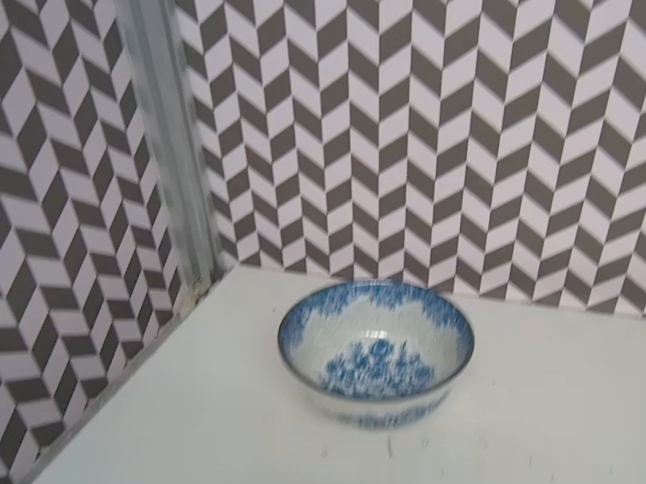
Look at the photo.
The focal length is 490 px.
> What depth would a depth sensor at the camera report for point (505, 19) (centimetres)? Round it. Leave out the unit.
37
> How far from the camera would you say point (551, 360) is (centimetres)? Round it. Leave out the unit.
35
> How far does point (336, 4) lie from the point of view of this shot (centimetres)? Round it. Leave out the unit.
39
